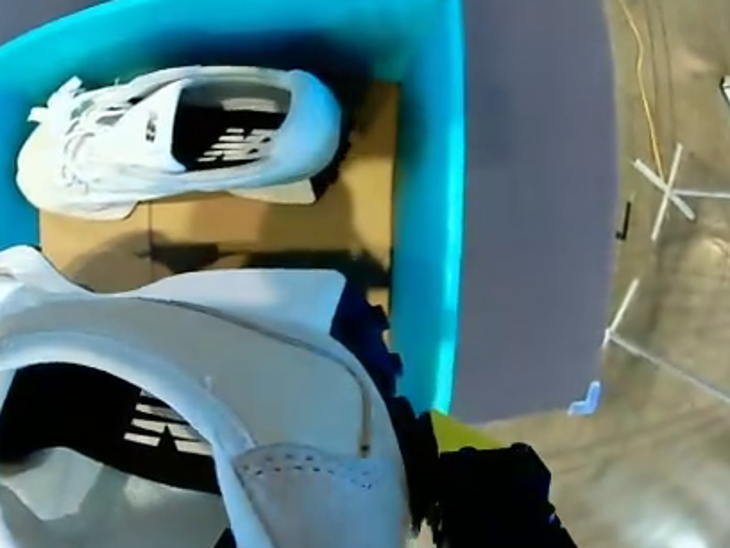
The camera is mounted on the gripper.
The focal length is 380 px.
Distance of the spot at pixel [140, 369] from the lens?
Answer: Approximately 67 mm.
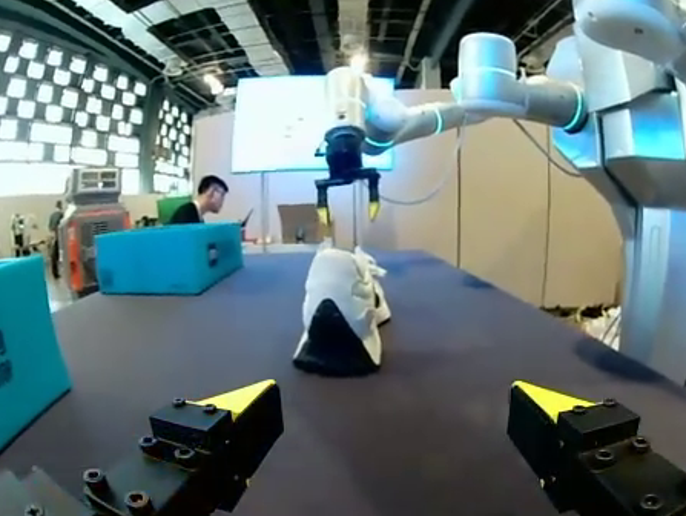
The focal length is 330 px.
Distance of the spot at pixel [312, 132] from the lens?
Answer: Approximately 1933 mm.
